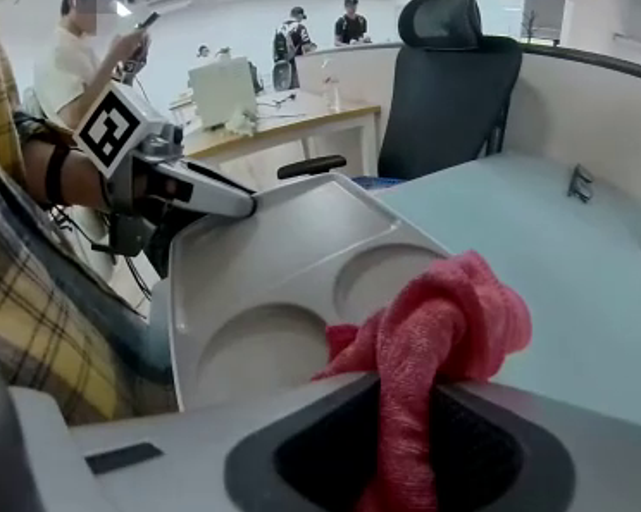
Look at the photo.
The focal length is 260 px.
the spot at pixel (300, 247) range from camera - 22.3 centimetres
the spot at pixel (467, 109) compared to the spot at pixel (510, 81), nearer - the spot at pixel (510, 81)
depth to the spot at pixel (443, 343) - 9.1 centimetres
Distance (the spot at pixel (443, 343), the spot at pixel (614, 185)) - 58.7 centimetres
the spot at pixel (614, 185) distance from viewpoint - 28.8 centimetres
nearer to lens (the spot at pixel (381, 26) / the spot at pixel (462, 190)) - the spot at pixel (462, 190)
